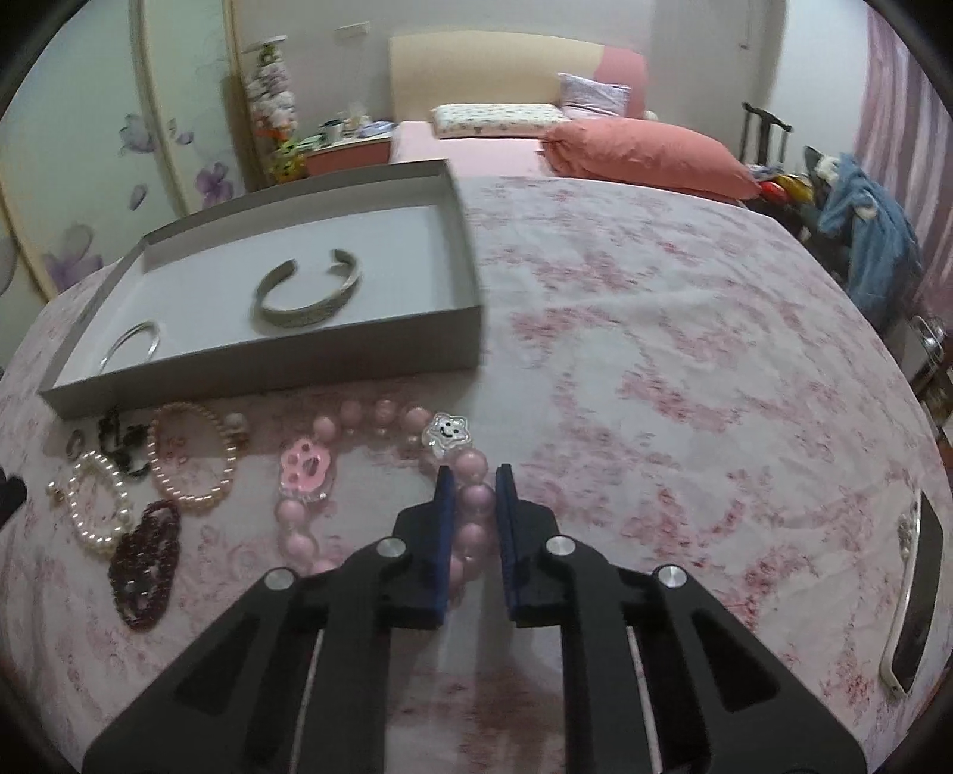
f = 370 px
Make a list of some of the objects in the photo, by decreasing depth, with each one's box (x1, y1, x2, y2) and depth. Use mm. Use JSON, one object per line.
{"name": "white patterned pillow", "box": [558, 73, 631, 117], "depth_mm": 1469}
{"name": "white patterned pillow", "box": [432, 104, 568, 138], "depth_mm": 1366}
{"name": "red pillow", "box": [541, 118, 760, 200], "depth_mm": 851}
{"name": "gray shallow box", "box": [40, 161, 482, 419], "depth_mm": 195}
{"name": "thin silver ring", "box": [253, 249, 362, 328], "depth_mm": 181}
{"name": "white pearl bracelet", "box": [147, 402, 238, 510], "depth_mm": 120}

